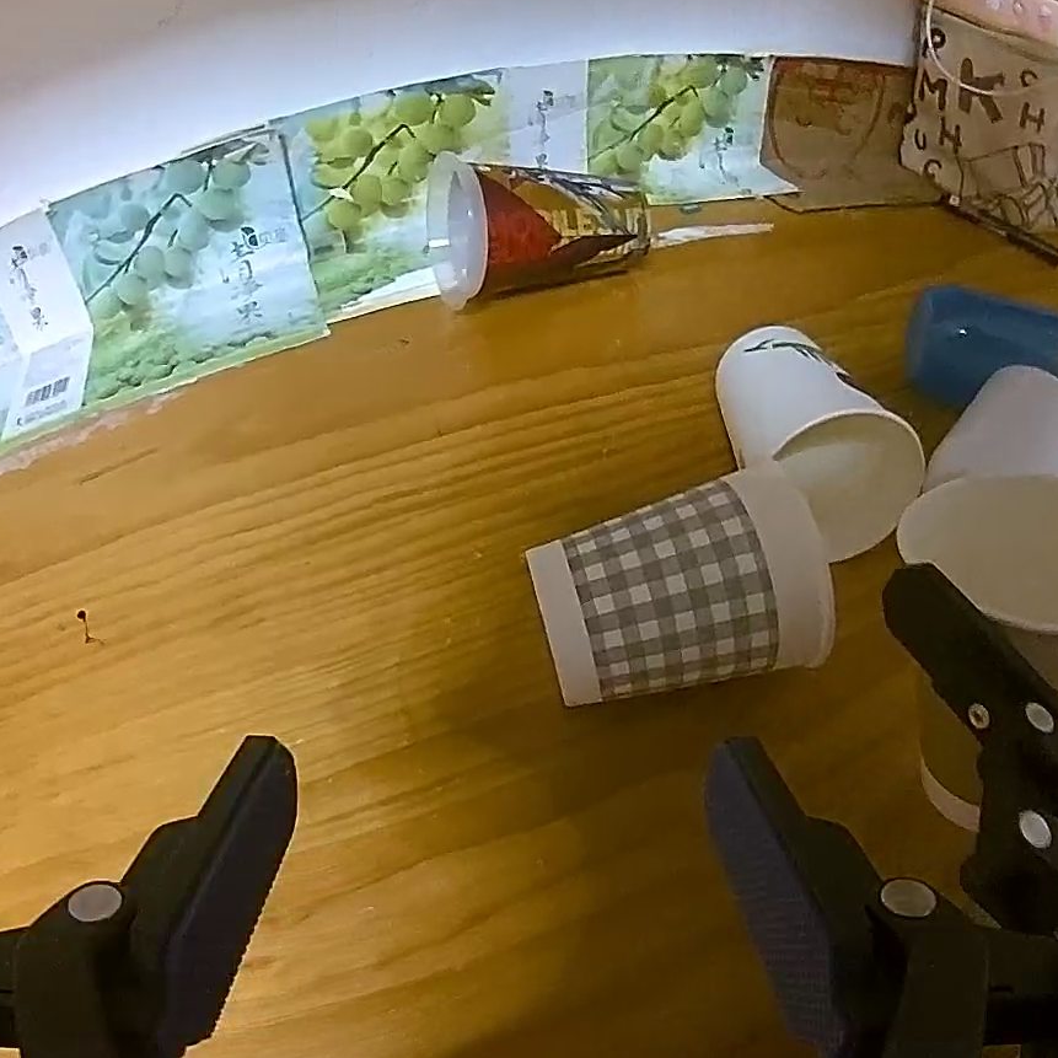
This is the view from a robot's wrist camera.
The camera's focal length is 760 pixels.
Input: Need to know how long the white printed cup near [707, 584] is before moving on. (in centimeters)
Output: 8.4 centimeters
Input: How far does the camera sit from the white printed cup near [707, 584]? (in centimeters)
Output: 20.7 centimeters
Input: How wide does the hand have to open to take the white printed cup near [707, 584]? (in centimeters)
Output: 5.5 centimeters
